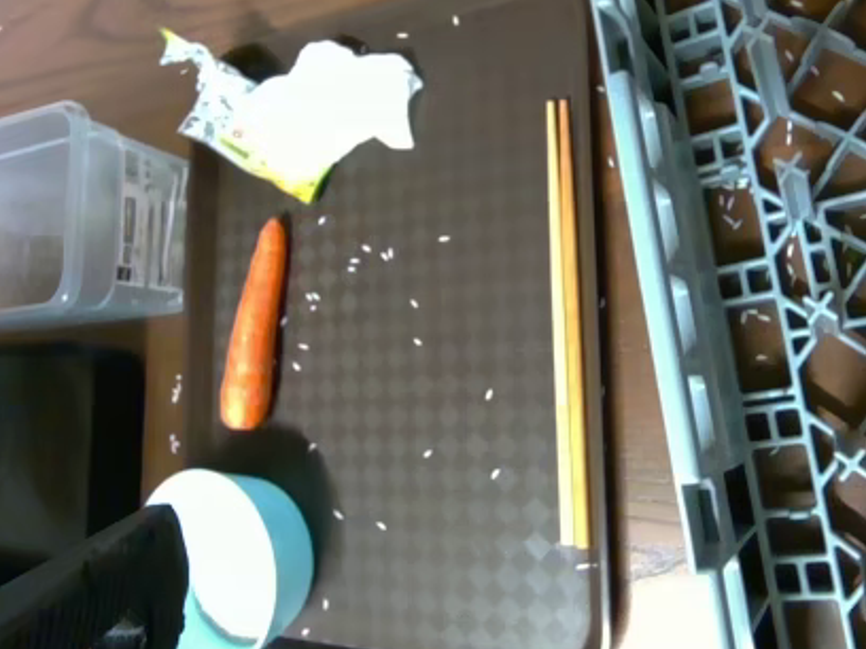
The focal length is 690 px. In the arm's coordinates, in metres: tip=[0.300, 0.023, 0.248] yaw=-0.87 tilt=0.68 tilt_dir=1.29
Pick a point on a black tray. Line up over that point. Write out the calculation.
Black tray: at (457, 607)
Spot straight below the gripper: (748, 449)
Error right in the image ≈ -0.162 m
Error up in the image ≈ -0.095 m
Image right, in the arm's axes = (cos(yaw), sin(yaw)) = (cos(-0.87), sin(-0.87)) = (0.645, -0.764)
Image up, in the arm's axes = (-sin(yaw), cos(yaw)) = (0.764, 0.645)
Move = error right * image right + error up * image up = -0.162 * (0.645, -0.764) + (-0.095) * (0.764, 0.645) = (-0.177, 0.062) m
New position = tip + move = (0.300, 0.023) + (-0.177, 0.062) = (0.123, 0.085) m
Distance to move = sqrt((-0.177)^2 + 0.062^2) = 0.188 m
Lined up already (within 0.02 m)? 0.188 >= 0.02, so no
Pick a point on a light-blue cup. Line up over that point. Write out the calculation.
Light-blue cup: at (245, 527)
Spot straight below the gripper: (748, 449)
Error right in the image ≈ -0.290 m
Error up in the image ≈ -0.057 m
Image right, in the arm's axes = (cos(yaw), sin(yaw)) = (cos(-0.87), sin(-0.87)) = (0.645, -0.764)
Image up, in the arm's axes = (-sin(yaw), cos(yaw)) = (0.764, 0.645)
Move = error right * image right + error up * image up = -0.290 * (0.645, -0.764) + (-0.057) * (0.764, 0.645) = (-0.231, 0.185) m
New position = tip + move = (0.300, 0.023) + (-0.231, 0.185) = (0.069, 0.208) m
Distance to move = sqrt((-0.231)^2 + 0.185^2) = 0.296 m
Lined up already (within 0.02 m)? 0.296 >= 0.02, so no
